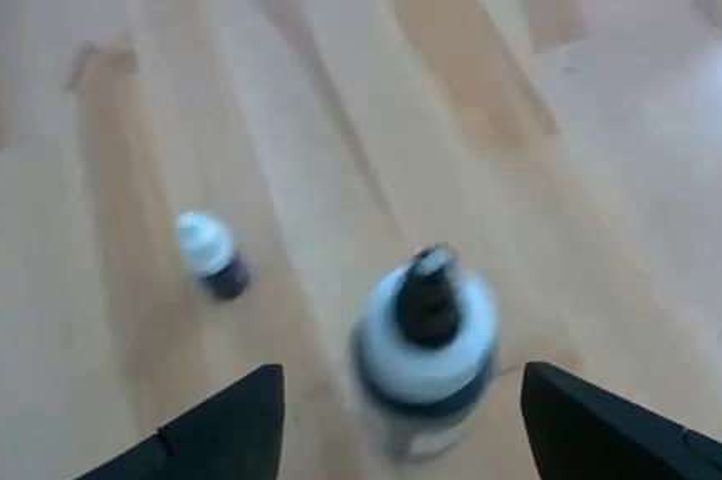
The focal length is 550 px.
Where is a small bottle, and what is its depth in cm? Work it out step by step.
Pixel: (205, 242)
Edge pixels: (188, 265), (232, 244)
Size in pixels = √((232 − 188)² + (265 − 244)²) = 49 px
Physical size ≈ 1.7 cm
Depth = focal length × physical size ÷ size in pixels = 550 × 1.7 ÷ 49 = 19.1 cm
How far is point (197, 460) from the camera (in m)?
0.07
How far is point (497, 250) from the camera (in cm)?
22.2
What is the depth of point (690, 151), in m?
0.23
